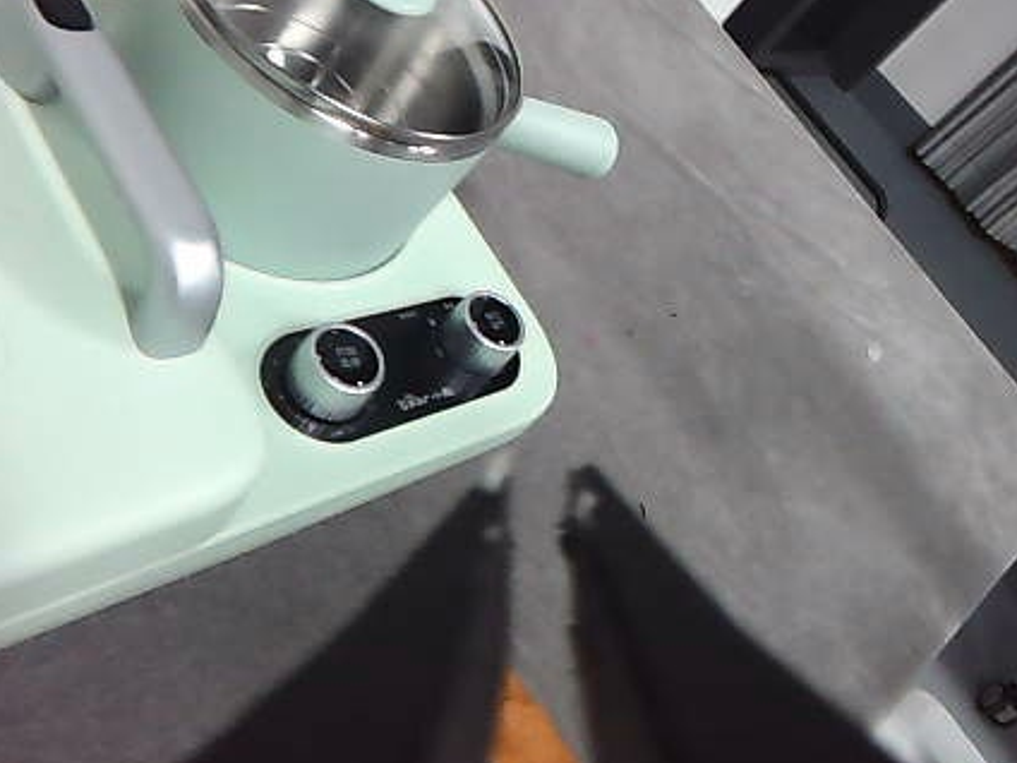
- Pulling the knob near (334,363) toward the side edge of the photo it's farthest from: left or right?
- right
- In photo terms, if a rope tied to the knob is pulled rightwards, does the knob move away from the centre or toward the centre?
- toward the centre
